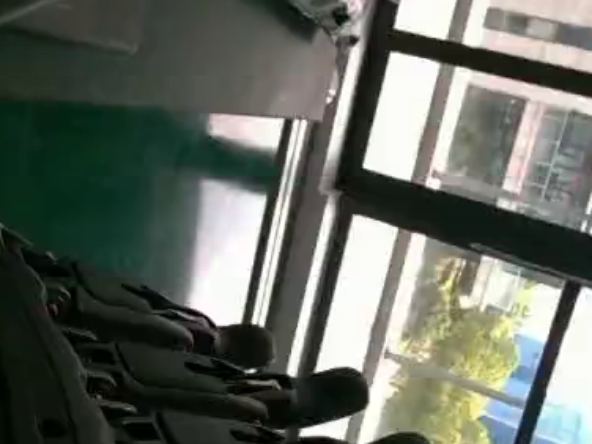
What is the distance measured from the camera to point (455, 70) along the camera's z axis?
8.306ft

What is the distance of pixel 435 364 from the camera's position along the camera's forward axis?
8.924ft

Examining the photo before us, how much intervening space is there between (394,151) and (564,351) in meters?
1.000

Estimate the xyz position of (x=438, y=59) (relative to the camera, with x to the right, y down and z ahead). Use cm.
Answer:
(54.1, -61.5, 254.9)

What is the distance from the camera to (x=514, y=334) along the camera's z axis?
8.389ft

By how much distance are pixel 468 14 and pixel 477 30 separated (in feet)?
0.239

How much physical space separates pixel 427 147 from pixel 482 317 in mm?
694

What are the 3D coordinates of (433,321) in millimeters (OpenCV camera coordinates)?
(555, 401, 2695)

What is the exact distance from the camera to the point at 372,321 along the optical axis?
110.68 inches

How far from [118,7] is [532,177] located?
7.447 ft

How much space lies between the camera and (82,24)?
36.0cm

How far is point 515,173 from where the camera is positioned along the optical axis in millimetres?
2459

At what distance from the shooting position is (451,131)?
8.375 ft

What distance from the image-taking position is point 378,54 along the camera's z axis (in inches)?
104.24

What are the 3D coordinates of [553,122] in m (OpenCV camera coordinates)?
(0.929, -0.361, 2.395)

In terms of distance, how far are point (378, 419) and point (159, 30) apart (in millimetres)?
2631

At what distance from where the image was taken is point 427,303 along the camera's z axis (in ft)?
8.850
